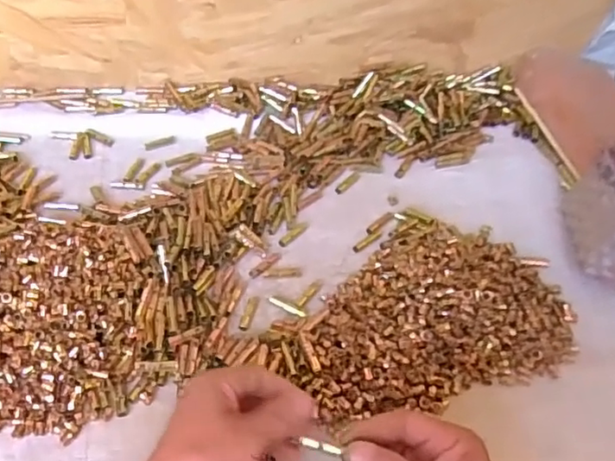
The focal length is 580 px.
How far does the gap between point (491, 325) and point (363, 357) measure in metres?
0.124

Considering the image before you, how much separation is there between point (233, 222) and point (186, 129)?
7.31 inches

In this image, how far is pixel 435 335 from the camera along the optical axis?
0.568m

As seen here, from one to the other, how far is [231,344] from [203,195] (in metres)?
0.197

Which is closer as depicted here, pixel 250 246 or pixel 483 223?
pixel 250 246

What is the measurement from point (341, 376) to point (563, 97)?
515 millimetres

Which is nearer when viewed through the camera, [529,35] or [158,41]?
[158,41]

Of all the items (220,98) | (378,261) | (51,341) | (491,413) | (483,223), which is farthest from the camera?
(220,98)

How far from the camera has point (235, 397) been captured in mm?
387

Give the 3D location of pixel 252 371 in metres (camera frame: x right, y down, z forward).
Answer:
(-0.041, 0.102, 0.417)

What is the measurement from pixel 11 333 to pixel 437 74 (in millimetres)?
641

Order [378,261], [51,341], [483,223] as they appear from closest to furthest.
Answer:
[51,341]
[378,261]
[483,223]

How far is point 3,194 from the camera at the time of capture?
0.625 m

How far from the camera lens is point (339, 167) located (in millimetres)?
740

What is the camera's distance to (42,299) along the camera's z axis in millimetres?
508

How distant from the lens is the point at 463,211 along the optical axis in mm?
720

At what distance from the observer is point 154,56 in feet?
2.454

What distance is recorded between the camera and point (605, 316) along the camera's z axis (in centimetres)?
62.4

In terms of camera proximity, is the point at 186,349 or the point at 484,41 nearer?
the point at 186,349

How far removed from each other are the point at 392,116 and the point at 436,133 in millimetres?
60

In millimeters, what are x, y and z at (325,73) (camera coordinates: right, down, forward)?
(19, -209, 801)

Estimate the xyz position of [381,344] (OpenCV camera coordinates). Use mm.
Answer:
(65, 106, 560)

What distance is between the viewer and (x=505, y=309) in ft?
1.932
